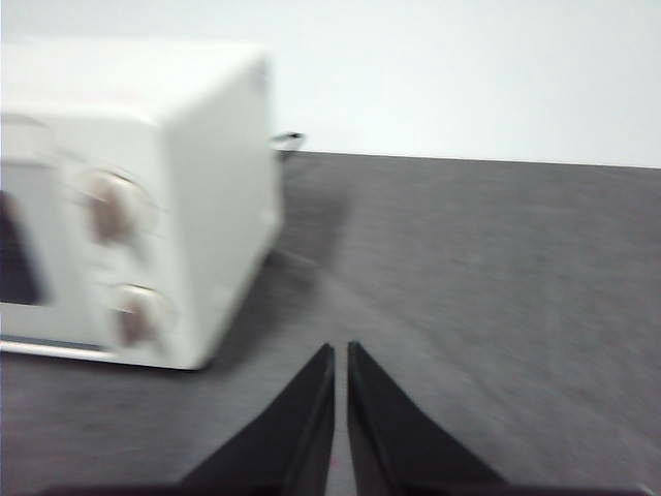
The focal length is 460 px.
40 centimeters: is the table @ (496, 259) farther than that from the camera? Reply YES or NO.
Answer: YES
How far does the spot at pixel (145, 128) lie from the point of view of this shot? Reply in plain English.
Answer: Along the camera's viewing axis, the spot at pixel (145, 128) is 23.1 centimeters out.
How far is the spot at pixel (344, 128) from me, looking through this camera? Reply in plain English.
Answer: From the viewpoint of this photo, the spot at pixel (344, 128) is 71.8 centimeters away.
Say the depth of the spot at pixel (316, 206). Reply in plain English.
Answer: The distance between the lens and the spot at pixel (316, 206) is 58.7 centimeters.
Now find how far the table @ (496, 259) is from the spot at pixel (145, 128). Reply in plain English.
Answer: distance from the spot at pixel (145, 128) to the table @ (496, 259) is roughly 37.1 centimeters
